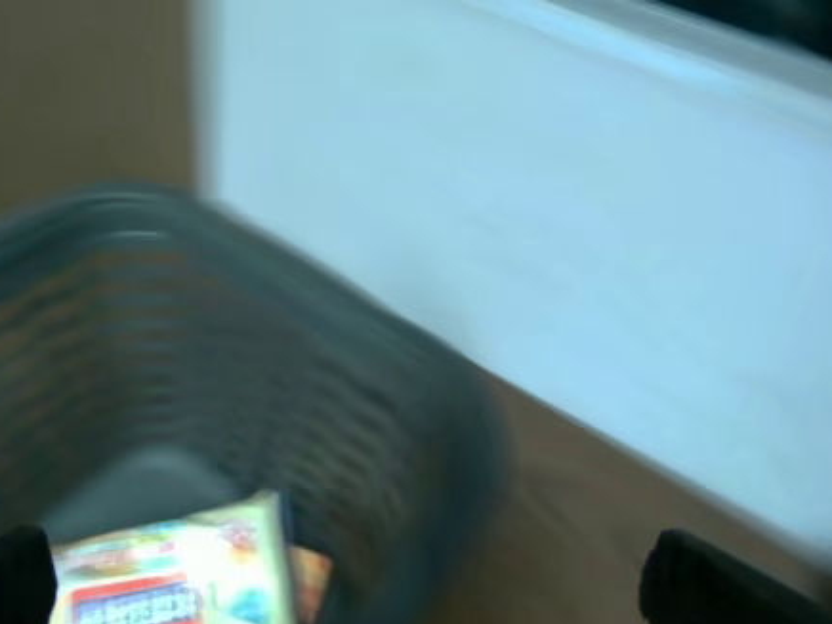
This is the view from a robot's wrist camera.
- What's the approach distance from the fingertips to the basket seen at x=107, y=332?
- 31.6 centimeters.
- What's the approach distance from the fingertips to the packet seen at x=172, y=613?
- 22.2 centimeters.
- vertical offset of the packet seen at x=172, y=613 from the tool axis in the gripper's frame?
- Move the gripper 27.4 centimeters down.
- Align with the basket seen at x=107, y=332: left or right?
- Left, that's it.
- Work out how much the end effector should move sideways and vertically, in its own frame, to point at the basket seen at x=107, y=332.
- It's 16.3 centimeters left and 10.9 centimeters down.
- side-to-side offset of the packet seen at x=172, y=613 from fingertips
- Roughly 11.5 centimeters left.
